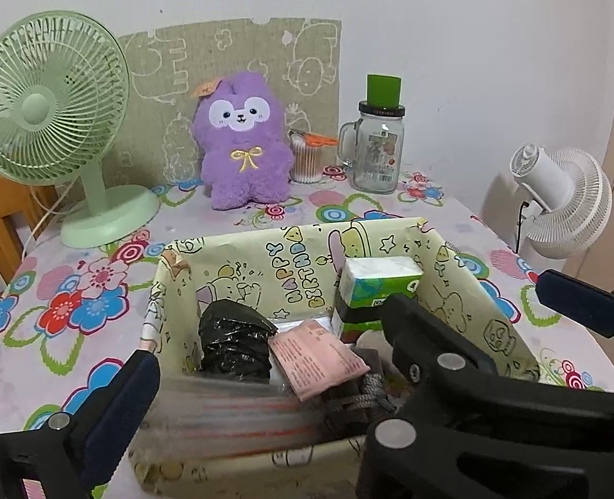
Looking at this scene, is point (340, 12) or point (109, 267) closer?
point (109, 267)

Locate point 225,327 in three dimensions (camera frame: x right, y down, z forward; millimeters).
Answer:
(-52, 50, 197)

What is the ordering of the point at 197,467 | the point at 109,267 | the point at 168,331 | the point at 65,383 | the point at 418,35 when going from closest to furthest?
the point at 197,467, the point at 168,331, the point at 65,383, the point at 109,267, the point at 418,35

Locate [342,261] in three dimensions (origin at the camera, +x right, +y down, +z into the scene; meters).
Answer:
(0.027, 0.009, 0.239)

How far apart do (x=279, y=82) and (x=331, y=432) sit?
52.9cm

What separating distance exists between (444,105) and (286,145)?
0.38 metres

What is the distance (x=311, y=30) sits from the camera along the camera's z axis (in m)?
0.46

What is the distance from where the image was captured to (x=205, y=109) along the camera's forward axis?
436 mm

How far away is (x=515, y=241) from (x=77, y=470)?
0.84 meters

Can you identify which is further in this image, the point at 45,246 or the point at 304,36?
the point at 304,36

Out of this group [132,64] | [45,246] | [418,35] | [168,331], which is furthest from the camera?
[418,35]

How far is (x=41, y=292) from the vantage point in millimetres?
297

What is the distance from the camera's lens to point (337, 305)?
0.24 metres

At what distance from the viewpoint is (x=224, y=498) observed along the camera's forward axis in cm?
10.9

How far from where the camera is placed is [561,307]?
0.12 metres

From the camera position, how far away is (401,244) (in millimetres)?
245

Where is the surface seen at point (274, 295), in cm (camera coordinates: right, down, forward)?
(-2.4, 3.5, 24.2)

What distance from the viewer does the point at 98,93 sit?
265 millimetres

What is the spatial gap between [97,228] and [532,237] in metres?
0.88

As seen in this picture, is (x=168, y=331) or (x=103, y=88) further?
(x=103, y=88)

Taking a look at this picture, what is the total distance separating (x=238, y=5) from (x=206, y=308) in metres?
0.49

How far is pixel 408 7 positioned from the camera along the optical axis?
463mm

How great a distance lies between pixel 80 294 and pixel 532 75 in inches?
40.42
